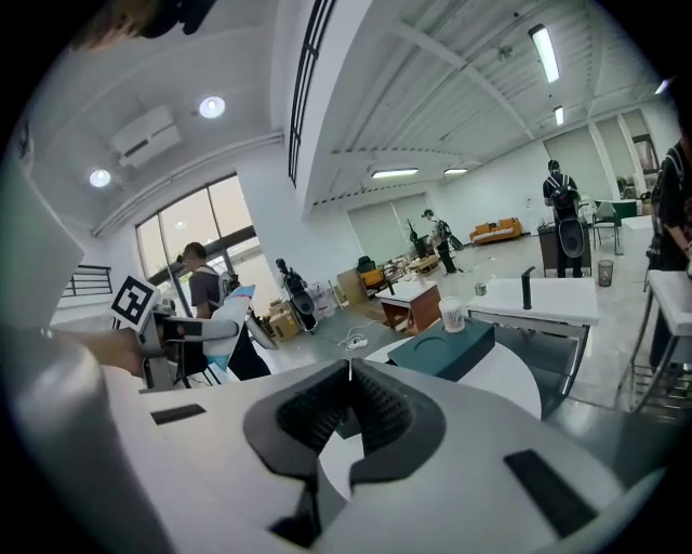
i need the depth for the white cup seen at (453, 315)
Measure in m.
Answer: Roughly 0.38 meters from the viewpoint.
Please report the distance between the lens and the dark teal lid seen at (443, 352). Measure in m.
Answer: 0.35 meters or so.
Need depth of the spot at (265, 295) from the camera. Measure in m.
Answer: 4.44 meters, roughly.
So how far is the white cup seen at (453, 315) from the dark teal lid seen at (443, 352)? Measure in m.
Answer: Close to 0.10 meters.
How far is it from the spot at (368, 320) over to the spot at (348, 243)? Measure in m.
Answer: They're about 2.68 meters apart.
I'd like the distance from the camera to the spot at (348, 243). Measure in m.
Answer: It's roughly 4.80 meters from the lens.
what is distance of the spot at (279, 198) to the camera
Measure in m.
Answer: Depth: 4.14 meters.
Given the spot at (382, 344) and the spot at (368, 320), return the one farther from the camera.
Answer: I'd go with the spot at (368, 320).
